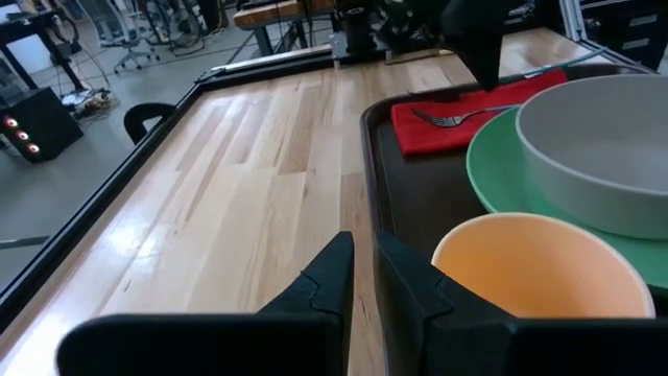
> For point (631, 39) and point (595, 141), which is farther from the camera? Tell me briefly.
That's point (631, 39).
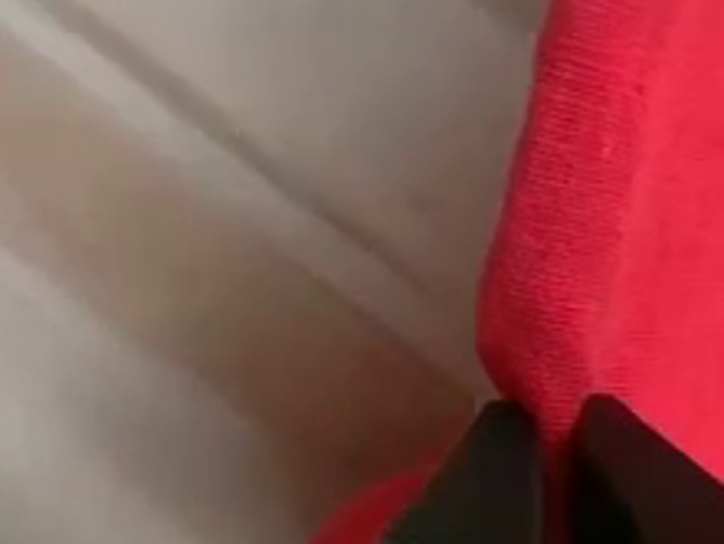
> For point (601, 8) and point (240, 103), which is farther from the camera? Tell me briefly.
That's point (240, 103).
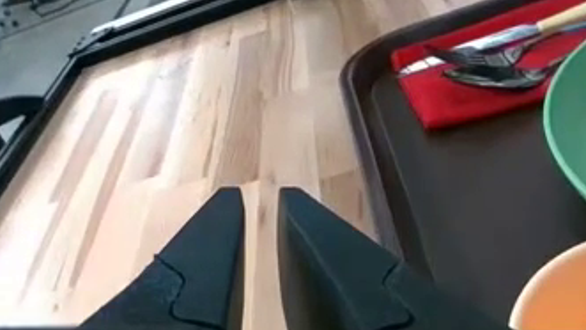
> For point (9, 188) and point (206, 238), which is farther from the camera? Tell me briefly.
That's point (9, 188).
